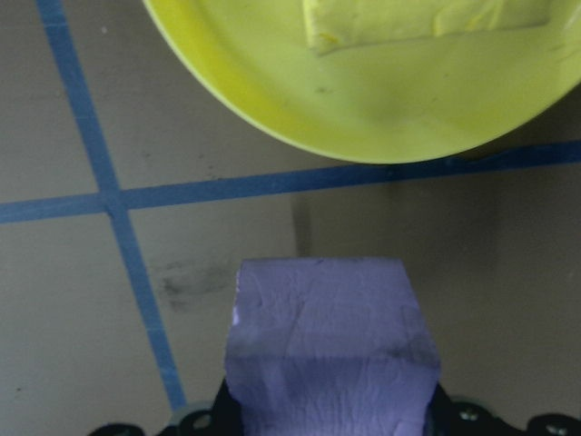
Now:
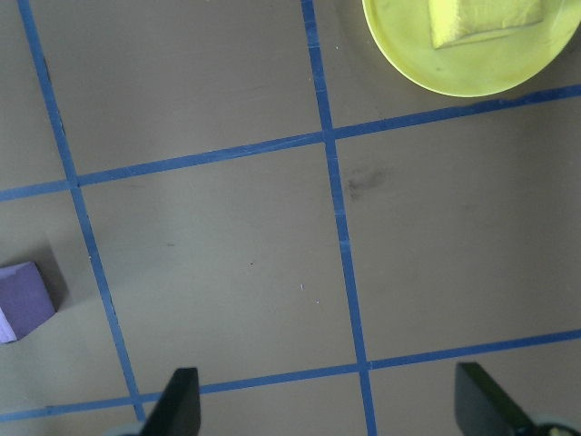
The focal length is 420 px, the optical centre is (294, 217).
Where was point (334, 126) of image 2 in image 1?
[122, 186]
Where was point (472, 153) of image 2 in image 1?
[388, 247]
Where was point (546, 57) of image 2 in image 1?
[554, 85]
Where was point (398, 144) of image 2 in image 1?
[248, 225]
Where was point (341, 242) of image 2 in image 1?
[163, 371]
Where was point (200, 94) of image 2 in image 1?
out of view
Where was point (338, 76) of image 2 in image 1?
[117, 91]
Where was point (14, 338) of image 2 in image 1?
out of view
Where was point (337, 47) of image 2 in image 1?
[106, 29]
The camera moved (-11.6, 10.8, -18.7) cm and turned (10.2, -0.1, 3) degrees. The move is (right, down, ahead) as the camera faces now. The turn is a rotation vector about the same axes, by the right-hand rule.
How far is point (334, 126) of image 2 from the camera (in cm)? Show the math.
Same point in image 1: (122, 186)
Lens distortion: small
Corrected for the turn = (122, 186) rotated by (-10.2, 0.1, -3) degrees = (123, 270)
Parallax in x = 123 - 334 = -211 px
Pixels from centre = 123 - 294 = -171 px
Depth = (focal length × move right - pixels from centre × move ahead) / parallax = (420 × (-11.6) - (-171) × (-18.7)) / (-211) = (-4872 - 3197.7) / (-211) = -8069.7 / (-211) = 38.2 cm
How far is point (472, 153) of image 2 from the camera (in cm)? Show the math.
Same point in image 1: (388, 247)
Lens distortion: small
Corrected for the turn = (388, 247) rotated by (-10.2, 0.1, -3) degrees = (395, 319)
Parallax in y = 319 - 153 = 166 px
Pixels from centre = 319 - 217 = 102 px
Depth = (focal length × move down - pixels from centre × move ahead) / parallax = (420 × 10.8 - 102 × (-18.7)) / 166 = (4536 - (-1907.4)) / 166 = 6443.4 / 166 = 38.8 cm
